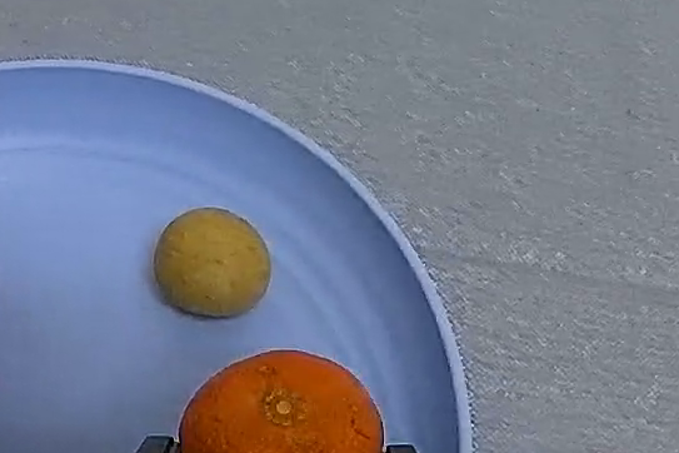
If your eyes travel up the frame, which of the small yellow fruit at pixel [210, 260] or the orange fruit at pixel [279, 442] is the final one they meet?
the small yellow fruit
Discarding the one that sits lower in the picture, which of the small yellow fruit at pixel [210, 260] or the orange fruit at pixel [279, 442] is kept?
the small yellow fruit
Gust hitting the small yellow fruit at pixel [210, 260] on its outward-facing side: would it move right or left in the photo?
right
